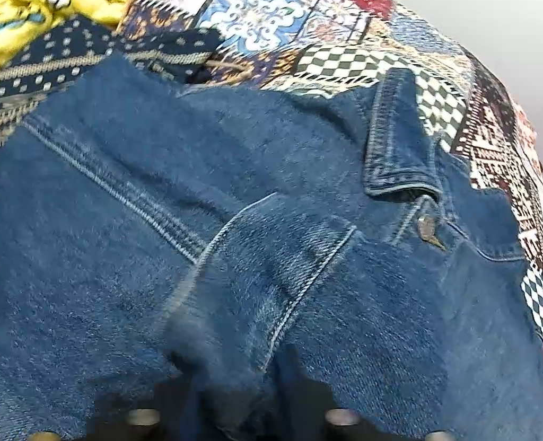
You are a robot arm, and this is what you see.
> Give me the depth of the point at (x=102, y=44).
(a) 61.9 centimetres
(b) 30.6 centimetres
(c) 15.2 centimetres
b
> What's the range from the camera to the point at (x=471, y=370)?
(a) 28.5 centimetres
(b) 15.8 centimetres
b
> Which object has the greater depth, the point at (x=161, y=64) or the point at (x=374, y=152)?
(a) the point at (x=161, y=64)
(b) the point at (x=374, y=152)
a
